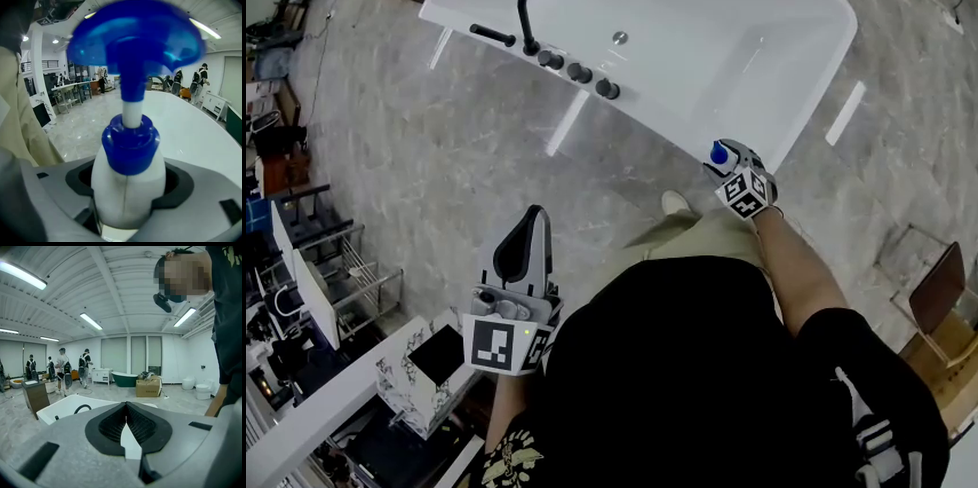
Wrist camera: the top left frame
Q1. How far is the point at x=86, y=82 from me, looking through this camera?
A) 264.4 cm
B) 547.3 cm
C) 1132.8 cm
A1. A

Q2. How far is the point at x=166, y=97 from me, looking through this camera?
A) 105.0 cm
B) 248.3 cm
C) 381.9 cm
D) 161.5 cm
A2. A

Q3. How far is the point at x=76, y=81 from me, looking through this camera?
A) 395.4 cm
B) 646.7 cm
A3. A

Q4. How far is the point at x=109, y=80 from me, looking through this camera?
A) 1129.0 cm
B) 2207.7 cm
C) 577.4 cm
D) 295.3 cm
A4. C

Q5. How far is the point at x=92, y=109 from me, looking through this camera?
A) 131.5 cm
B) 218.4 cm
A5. B

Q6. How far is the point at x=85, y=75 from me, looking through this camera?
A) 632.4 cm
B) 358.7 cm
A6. A

